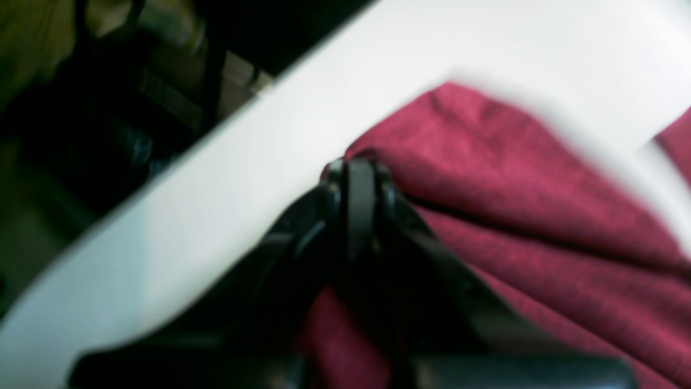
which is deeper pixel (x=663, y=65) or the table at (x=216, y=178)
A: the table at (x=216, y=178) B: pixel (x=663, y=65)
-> B
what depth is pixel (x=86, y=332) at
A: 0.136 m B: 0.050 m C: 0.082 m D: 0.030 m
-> A
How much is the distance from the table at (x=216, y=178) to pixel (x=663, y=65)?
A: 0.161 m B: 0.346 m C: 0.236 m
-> B
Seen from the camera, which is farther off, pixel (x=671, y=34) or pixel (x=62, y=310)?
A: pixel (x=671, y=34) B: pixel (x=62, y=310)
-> A
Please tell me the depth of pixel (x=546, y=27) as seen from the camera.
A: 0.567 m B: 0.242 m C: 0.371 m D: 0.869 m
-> B
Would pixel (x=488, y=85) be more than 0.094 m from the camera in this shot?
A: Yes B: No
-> A
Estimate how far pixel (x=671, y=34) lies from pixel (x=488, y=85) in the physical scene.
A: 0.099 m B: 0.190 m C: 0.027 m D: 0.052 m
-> B
